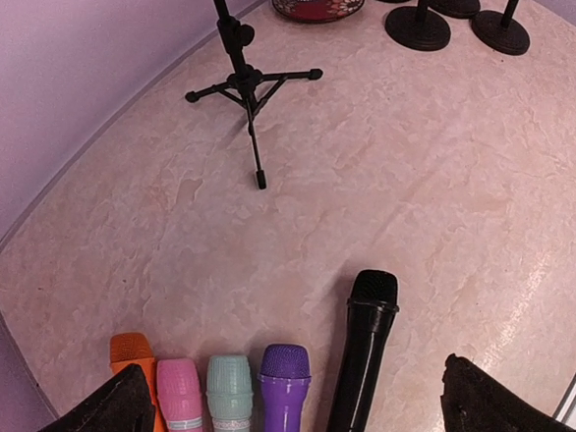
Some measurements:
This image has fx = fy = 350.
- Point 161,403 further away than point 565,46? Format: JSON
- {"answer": false}
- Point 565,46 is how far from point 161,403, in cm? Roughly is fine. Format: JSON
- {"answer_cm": 84}
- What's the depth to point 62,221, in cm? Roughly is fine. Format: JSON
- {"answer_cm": 42}
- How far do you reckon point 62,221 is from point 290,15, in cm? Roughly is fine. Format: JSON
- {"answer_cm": 47}
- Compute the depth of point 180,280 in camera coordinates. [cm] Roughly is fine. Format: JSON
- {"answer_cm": 37}
